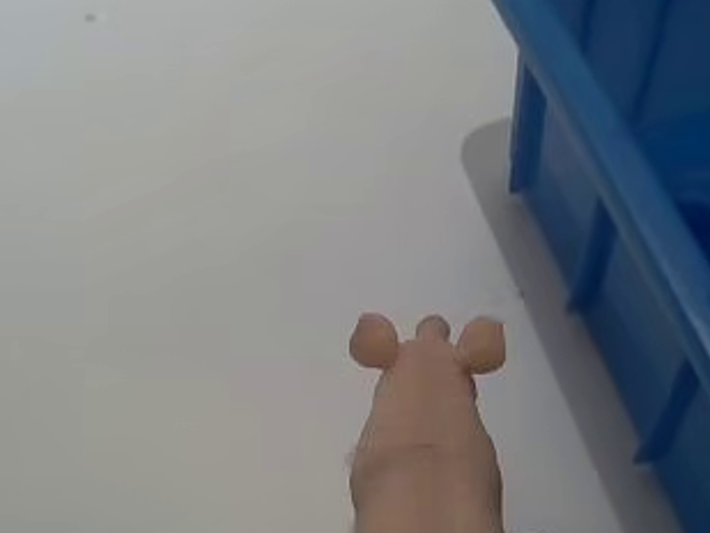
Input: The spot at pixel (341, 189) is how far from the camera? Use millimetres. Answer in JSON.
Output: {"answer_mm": 276}
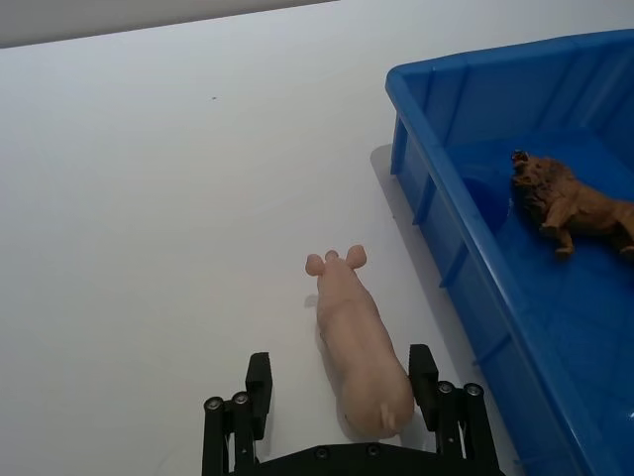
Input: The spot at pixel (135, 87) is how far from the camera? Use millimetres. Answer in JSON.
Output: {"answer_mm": 334}
